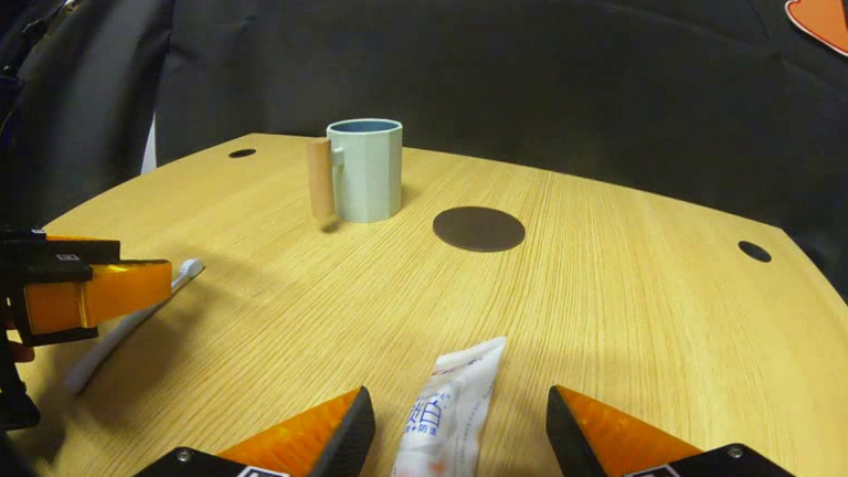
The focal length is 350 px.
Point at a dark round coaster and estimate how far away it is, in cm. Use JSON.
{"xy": [470, 228], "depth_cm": 33.8}
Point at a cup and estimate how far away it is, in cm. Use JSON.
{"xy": [352, 159], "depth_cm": 29.9}
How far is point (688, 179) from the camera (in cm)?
43.4
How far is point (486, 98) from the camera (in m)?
0.479
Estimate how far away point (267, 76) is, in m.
0.575
